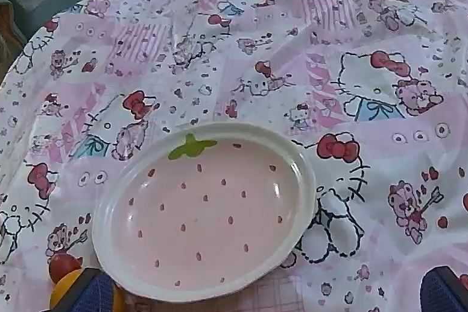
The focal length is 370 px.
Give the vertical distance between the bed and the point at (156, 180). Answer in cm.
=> 0.0 cm
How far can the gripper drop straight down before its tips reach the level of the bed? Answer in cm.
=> 13.5 cm
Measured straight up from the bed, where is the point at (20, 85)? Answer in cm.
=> 5.0 cm
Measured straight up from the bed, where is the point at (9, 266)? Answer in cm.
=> 2.2 cm
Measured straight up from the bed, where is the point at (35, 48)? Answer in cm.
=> 7.8 cm
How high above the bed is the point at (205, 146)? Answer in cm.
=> 0.0 cm
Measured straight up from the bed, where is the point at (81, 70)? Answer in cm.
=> 2.0 cm
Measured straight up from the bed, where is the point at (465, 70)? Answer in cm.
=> 1.9 cm
